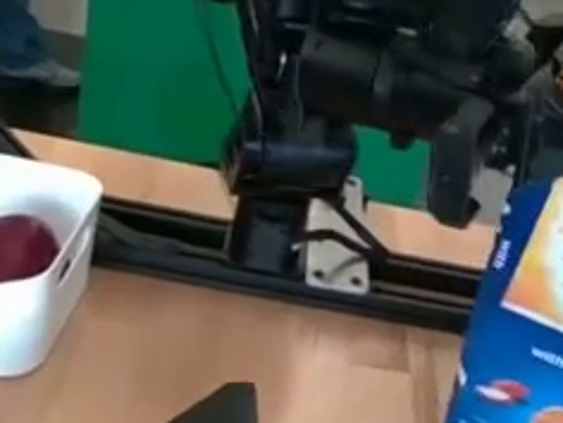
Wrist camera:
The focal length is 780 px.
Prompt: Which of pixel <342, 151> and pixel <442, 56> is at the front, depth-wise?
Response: Pixel <442, 56>.

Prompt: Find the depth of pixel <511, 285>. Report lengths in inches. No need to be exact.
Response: 18in.

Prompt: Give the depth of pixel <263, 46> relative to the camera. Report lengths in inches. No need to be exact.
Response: 19in.

